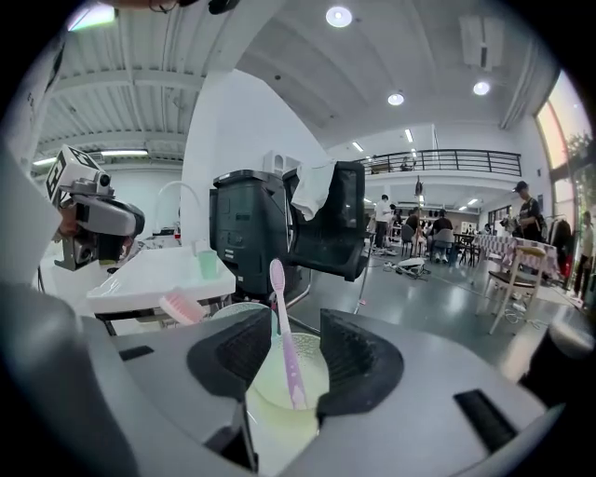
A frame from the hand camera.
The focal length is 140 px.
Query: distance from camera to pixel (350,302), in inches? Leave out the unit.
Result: 45.9
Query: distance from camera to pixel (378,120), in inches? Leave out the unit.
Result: 150.6
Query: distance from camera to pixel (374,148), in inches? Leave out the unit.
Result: 187.1
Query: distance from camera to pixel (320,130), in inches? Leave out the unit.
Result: 207.2
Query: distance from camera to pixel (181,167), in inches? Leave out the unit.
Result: 119.8
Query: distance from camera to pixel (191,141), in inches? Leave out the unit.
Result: 36.6
